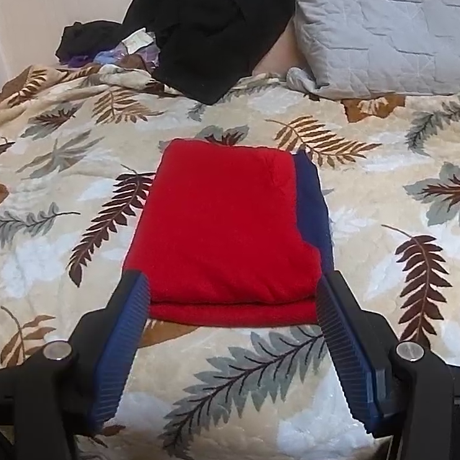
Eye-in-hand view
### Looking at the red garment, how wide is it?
6.7in.

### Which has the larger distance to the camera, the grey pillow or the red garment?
The grey pillow.

